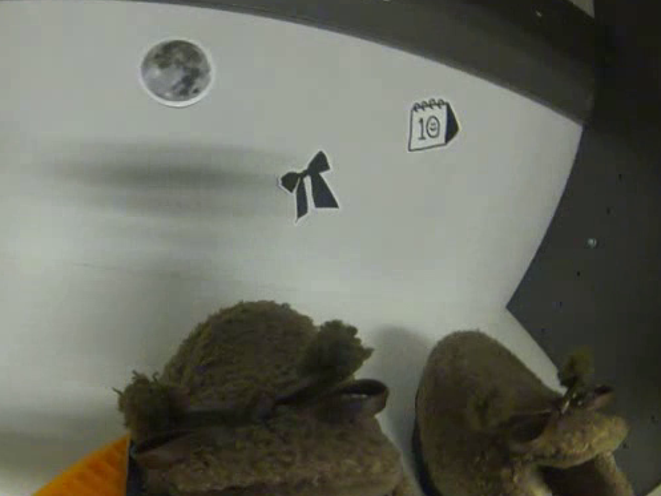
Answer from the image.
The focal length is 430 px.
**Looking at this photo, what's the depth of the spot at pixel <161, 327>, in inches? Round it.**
It's roughly 9 inches from the lens.

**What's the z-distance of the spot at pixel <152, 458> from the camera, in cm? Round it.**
It's about 9 centimetres away.

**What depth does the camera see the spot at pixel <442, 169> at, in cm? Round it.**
Its depth is about 30 centimetres.

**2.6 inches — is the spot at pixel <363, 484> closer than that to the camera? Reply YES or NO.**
NO

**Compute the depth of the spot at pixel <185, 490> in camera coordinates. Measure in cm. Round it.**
Approximately 9 centimetres.

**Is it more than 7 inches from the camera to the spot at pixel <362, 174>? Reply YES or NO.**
YES

